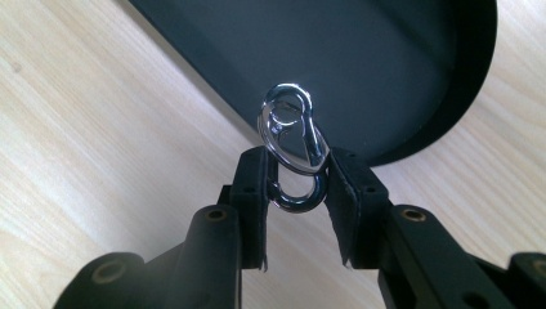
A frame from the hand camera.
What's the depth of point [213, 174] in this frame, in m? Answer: I'd estimate 0.173 m.
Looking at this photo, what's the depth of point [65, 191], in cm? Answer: Looks like 16.9 cm.
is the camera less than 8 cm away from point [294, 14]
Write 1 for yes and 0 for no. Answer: 0
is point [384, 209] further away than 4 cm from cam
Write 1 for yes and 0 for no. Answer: 1
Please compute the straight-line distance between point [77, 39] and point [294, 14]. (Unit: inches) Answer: Around 5.2 in.
